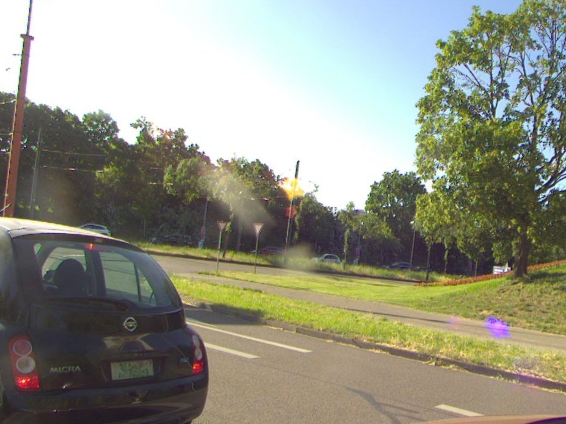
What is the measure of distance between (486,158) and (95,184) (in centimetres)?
5964

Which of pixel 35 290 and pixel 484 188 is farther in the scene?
pixel 484 188

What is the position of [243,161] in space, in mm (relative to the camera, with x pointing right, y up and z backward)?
(-2900, 3726, -48223)

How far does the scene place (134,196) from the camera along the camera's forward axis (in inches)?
3032

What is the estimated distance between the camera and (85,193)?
2751 inches

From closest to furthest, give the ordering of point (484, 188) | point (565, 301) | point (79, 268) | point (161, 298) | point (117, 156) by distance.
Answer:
point (161, 298), point (79, 268), point (565, 301), point (484, 188), point (117, 156)

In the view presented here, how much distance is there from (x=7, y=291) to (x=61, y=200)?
7376cm

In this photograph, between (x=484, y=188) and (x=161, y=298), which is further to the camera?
(x=484, y=188)

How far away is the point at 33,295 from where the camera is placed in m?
3.75

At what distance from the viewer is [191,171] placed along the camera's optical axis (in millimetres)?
58446

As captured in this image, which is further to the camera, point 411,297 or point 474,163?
point 411,297

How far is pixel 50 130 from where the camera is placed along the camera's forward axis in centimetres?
6898

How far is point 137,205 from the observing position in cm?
7404

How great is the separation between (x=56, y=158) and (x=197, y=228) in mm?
18346

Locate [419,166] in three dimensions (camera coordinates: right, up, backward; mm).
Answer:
(5738, 1836, -24905)

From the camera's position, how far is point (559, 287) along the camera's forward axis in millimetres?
20738

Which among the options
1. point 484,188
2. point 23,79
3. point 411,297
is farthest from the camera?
point 23,79

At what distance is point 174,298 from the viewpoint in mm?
4587

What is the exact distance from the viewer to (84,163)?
72.4 meters

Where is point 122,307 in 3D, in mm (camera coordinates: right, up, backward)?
(-1005, -594, -3985)

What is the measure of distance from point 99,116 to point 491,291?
63847 millimetres

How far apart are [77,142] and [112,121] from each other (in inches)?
428

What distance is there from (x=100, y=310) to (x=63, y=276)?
109 cm
